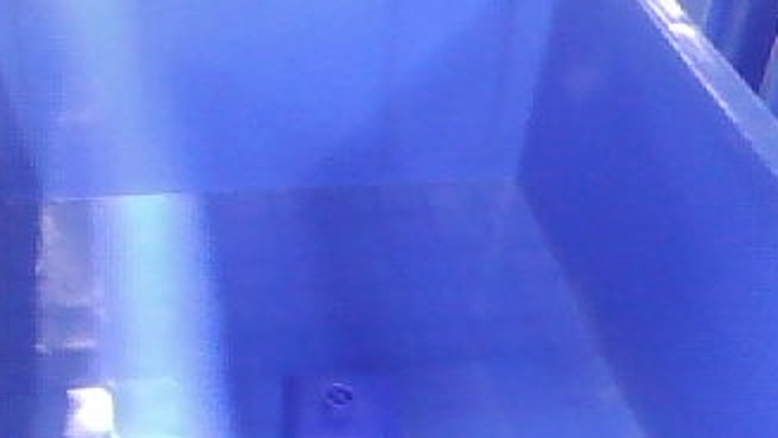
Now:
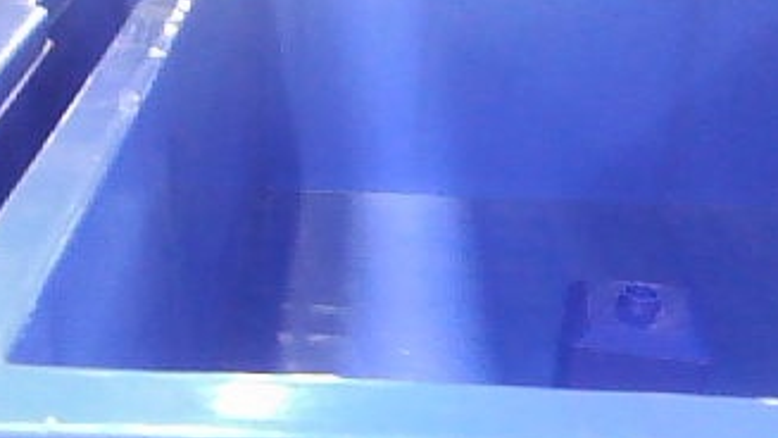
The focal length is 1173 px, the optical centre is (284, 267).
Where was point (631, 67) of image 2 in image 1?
[341, 72]
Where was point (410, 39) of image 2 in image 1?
[132, 62]
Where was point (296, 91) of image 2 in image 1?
[25, 116]
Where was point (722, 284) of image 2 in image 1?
[428, 279]
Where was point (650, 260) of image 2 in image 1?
[368, 257]
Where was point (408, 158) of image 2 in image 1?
[143, 165]
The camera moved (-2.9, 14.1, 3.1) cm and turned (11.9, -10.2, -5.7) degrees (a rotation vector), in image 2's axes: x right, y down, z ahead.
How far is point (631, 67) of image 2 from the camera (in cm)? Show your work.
Same point in image 1: (341, 72)
Lens distortion: small
With the camera's turn undone = (341, 72) rotated by (-11.9, 10.2, 5.7) degrees = (560, 333)
Shift in y = 333 - 67 = 266 px
Pixels from centre = 333 - 267 = 66 px
Depth = (focal length · move down - pixels from centre · move ahead) / shift = (1173 · 14.1 - 66 · 3.1) / 266 = (16539.3 - 204.6) / 266 = 16334.7 / 266 = 61.4 cm
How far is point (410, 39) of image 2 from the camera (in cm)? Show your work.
Same point in image 1: (132, 62)
Lens distortion: small
With the camera's turn undone = (132, 62) rotated by (-11.9, 10.2, 5.7) degrees = (351, 305)
Shift in y = 305 - 39 = 266 px
Pixels from centre = 305 - 267 = 38 px
Depth = (focal length · move down - pixels from centre · move ahead) / shift = (1173 · 14.1 - 38 · 3.1) / 266 = (16539.3 - 117.8) / 266 = 16421.5 / 266 = 61.7 cm
